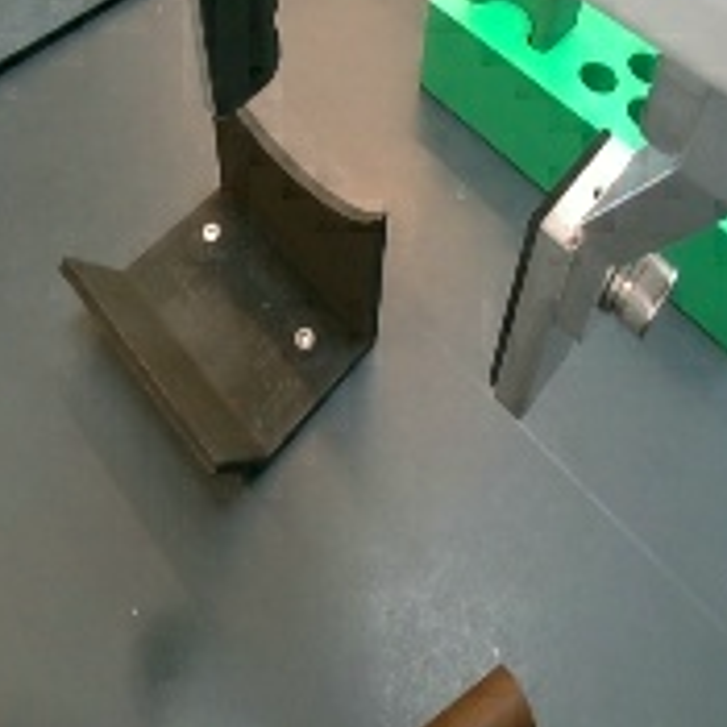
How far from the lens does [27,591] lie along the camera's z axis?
0.916 feet

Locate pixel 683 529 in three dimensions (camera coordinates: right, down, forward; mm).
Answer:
(149, 58, 309)

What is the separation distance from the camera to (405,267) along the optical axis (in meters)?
0.37

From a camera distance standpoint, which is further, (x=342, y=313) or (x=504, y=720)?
(x=342, y=313)

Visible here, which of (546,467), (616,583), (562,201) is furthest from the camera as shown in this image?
(546,467)

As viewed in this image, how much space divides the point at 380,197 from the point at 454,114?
7.7 centimetres

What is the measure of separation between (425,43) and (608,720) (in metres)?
0.30

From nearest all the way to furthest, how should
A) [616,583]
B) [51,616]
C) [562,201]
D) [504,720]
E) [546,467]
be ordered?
[562,201] < [504,720] < [51,616] < [616,583] < [546,467]

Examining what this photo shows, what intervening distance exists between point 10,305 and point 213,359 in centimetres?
11.9

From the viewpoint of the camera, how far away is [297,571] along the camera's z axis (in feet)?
0.95

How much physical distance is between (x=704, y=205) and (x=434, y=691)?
0.22 meters

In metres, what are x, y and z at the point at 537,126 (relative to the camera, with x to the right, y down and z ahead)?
(0.101, -0.104, 0.377)

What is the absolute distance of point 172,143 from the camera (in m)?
0.40

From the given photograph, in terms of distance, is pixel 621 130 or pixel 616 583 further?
pixel 621 130

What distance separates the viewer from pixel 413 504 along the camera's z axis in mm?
307

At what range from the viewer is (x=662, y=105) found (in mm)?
96

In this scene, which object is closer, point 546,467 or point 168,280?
point 546,467

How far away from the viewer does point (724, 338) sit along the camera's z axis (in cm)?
35.1

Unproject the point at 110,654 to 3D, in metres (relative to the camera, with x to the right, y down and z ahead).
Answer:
(-0.107, 0.092, 0.271)

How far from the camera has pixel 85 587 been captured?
0.28 m

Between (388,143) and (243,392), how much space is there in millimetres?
164

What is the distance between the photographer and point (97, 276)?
1.047 feet

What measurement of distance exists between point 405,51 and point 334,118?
0.07m
